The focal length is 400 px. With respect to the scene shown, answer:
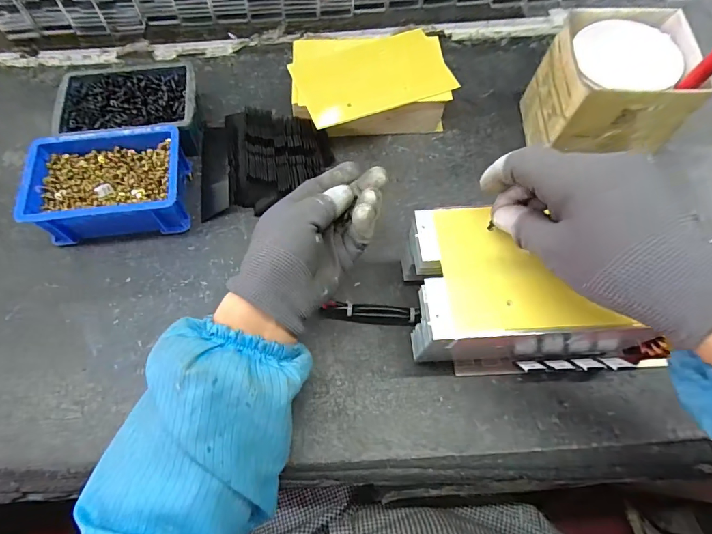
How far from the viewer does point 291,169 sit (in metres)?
0.405

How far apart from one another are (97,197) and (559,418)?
46.1 centimetres

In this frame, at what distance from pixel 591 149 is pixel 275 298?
0.352m

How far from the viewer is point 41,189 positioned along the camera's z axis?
1.201ft

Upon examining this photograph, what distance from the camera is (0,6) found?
48.1cm

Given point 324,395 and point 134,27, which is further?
point 134,27

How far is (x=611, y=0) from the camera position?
605 mm

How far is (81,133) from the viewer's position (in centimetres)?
39.0

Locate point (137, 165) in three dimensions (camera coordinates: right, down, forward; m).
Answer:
(-0.224, -0.103, 0.390)

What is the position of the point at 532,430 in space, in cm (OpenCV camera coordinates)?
(14.2, 13.4, 34.2)

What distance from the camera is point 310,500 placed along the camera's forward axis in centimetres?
45.9

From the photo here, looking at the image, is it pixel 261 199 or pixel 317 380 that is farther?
pixel 261 199

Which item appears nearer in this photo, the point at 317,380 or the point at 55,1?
the point at 317,380

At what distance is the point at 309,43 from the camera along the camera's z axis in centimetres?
46.2

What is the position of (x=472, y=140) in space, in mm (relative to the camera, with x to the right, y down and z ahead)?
(132, -146, 476)

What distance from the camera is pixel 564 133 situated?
407mm

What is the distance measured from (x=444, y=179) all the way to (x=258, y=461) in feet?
1.099

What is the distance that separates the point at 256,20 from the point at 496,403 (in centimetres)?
56.0

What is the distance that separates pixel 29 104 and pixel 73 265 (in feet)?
0.817

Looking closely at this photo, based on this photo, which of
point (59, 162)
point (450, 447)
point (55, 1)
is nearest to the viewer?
point (450, 447)

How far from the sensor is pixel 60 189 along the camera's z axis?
37.4 centimetres

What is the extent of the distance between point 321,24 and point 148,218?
0.381m

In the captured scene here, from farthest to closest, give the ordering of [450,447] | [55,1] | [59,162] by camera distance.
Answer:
[55,1] → [59,162] → [450,447]
